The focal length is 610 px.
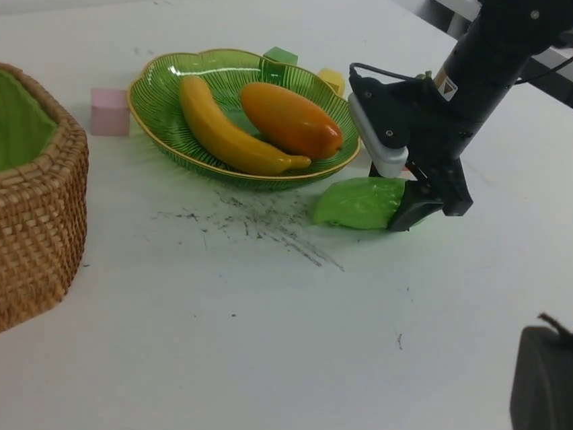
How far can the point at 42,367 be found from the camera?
0.420m

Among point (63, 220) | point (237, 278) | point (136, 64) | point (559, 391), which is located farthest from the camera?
point (136, 64)

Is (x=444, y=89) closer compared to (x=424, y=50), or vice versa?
(x=444, y=89)

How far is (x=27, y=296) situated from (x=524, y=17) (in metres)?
0.397

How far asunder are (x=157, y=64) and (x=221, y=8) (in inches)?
12.48

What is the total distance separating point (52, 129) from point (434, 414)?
1.144 feet

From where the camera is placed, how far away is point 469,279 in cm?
58.4

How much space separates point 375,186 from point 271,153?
11.0cm

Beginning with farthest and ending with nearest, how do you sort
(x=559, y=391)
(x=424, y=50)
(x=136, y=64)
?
(x=424, y=50)
(x=136, y=64)
(x=559, y=391)

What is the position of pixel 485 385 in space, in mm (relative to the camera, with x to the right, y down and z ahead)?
(164, 142, 494)

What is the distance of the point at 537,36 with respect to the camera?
42.3 centimetres

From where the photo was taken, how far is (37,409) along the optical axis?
396 mm

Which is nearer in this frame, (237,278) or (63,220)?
(63,220)

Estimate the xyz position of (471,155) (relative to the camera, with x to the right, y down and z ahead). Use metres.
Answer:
(0.238, -0.077, 0.770)

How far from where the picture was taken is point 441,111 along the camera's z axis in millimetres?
483

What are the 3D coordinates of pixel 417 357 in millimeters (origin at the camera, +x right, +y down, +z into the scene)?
(109, 119, 502)

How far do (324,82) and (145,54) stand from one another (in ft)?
0.775

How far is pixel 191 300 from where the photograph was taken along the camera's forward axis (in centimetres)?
49.5

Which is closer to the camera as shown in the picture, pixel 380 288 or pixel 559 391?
pixel 559 391

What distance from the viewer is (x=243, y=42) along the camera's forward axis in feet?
2.859

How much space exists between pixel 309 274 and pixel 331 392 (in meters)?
0.122

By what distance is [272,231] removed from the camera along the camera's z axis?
58.0 cm

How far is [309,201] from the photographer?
624mm
